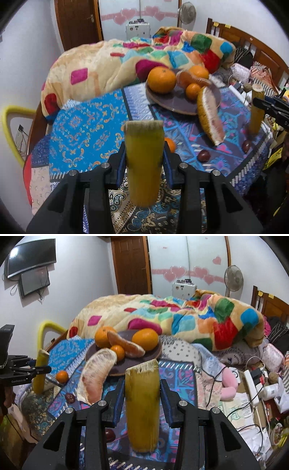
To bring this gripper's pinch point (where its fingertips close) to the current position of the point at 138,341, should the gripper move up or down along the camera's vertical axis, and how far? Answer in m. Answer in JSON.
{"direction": "up", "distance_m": 0.069}

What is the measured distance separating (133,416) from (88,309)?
0.831 meters

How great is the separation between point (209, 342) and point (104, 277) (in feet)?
8.291

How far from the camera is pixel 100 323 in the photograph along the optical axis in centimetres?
58.2

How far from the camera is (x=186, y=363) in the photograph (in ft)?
0.765

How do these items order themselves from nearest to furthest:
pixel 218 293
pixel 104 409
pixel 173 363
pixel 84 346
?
pixel 104 409 → pixel 173 363 → pixel 84 346 → pixel 218 293

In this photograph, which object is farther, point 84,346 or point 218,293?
point 218,293

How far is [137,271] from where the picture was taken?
2044 millimetres

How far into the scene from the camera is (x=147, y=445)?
3.54 inches

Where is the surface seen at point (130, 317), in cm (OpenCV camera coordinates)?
(-5.2, -17.7, 50.2)

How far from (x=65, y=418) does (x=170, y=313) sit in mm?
590

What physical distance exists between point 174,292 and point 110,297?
108.8 cm

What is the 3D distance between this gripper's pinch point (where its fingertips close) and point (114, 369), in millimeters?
119

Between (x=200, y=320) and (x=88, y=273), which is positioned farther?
(x=88, y=273)

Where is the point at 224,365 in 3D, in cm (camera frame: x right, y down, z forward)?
(37.5, 4.4, 40.2)

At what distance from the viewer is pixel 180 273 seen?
57.45 inches

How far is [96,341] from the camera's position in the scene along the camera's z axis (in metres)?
0.283

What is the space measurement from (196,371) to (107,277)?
278.3cm

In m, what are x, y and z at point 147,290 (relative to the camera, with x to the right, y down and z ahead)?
(0.138, -1.524, 2.313)

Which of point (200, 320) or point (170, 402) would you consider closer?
point (170, 402)

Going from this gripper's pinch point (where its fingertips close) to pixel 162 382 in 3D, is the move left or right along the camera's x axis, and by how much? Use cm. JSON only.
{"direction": "right", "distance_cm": 2.0}

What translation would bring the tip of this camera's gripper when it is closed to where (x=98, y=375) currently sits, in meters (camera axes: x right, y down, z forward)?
(-0.079, 0.000, 0.060)

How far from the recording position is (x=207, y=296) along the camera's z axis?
620 millimetres

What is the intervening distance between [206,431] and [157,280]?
84.68 inches

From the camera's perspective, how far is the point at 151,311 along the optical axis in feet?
2.124

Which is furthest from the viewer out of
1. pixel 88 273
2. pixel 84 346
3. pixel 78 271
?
pixel 88 273

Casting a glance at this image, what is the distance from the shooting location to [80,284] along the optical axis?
1377mm
